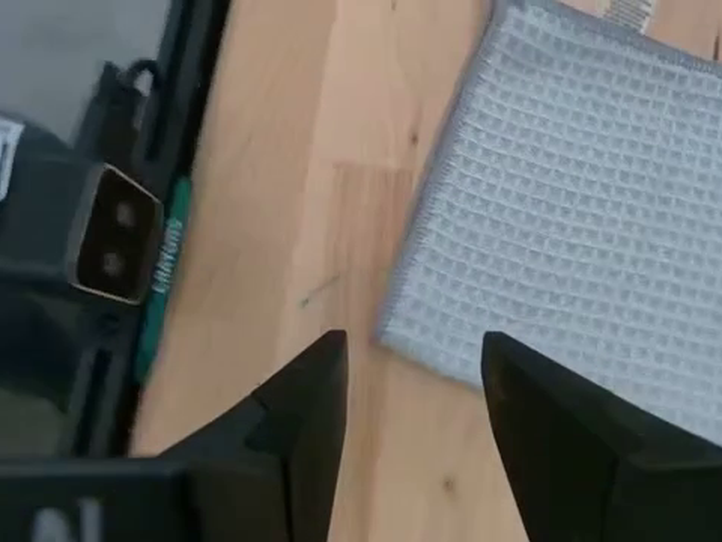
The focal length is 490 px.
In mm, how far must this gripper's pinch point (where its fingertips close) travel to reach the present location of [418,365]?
93

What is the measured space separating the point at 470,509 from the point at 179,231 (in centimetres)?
16.3

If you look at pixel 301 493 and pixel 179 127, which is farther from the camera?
pixel 179 127

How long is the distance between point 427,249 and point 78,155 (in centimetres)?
13.1

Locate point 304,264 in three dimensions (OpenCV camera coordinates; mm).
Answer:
(-23, -3, 209)

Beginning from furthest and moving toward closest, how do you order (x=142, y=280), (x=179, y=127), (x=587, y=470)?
(x=179, y=127), (x=142, y=280), (x=587, y=470)

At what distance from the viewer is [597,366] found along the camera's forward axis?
0.198 m

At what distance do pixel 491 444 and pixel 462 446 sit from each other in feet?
0.038

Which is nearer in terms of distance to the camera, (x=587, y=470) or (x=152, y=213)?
(x=587, y=470)

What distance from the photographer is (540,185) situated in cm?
21.3

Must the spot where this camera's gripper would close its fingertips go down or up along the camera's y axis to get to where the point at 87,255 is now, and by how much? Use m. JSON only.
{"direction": "up", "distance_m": 0.024}

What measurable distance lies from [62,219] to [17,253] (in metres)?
0.016

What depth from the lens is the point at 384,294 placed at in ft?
0.674

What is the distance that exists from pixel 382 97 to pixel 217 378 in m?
0.141

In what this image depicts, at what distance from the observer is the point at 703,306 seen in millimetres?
202

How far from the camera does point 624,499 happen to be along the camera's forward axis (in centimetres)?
5.7

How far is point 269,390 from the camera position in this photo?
0.078 metres

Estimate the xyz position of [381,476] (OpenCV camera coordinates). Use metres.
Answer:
(0.008, 0.080, 0.192)

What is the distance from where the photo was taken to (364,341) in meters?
0.202

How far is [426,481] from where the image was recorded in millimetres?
191

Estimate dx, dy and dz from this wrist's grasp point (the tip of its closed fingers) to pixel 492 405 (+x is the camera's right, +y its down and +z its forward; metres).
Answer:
(0.012, 0.009, -0.007)

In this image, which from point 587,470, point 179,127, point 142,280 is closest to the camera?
point 587,470

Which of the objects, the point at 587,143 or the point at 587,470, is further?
the point at 587,143

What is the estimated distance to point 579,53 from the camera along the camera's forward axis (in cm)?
22.5

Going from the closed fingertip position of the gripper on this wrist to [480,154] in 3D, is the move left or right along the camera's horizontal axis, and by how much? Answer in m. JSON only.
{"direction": "right", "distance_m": 0.038}

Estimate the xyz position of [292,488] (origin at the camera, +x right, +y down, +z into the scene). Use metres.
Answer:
(-0.009, 0.028, 0.064)

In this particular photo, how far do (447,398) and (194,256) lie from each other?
12.0cm
